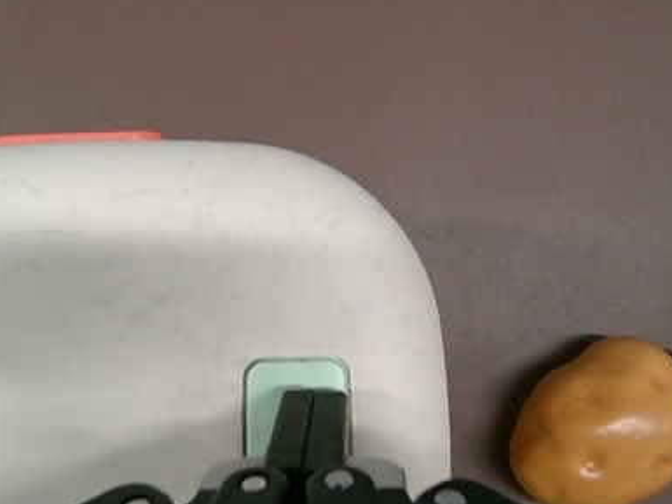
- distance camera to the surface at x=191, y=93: 36.4 cm
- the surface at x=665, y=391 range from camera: 30.4 cm
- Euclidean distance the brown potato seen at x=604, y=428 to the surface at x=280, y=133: 21.5 cm
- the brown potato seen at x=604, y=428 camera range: 29.9 cm
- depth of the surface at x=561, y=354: 35.4 cm
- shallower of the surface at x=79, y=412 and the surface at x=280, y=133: the surface at x=79, y=412
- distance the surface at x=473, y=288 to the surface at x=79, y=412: 23.3 cm
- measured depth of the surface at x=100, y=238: 17.1 cm
